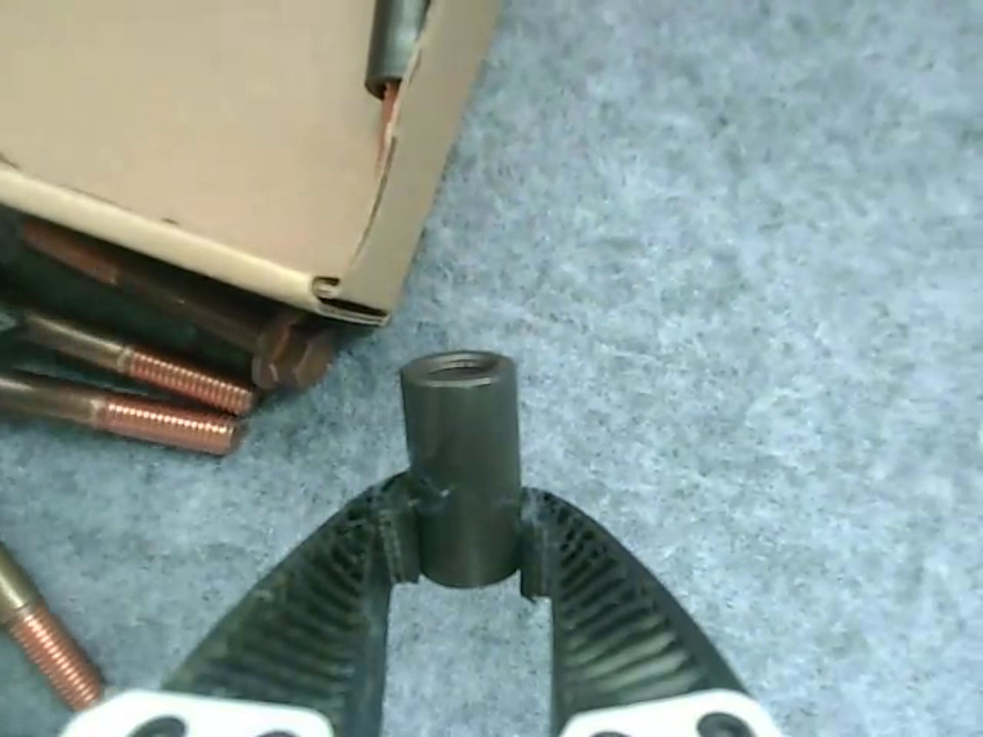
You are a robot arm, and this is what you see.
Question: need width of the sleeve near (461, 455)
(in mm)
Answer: 18

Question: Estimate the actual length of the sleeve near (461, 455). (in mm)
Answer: 39

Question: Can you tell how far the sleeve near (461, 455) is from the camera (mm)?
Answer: 107

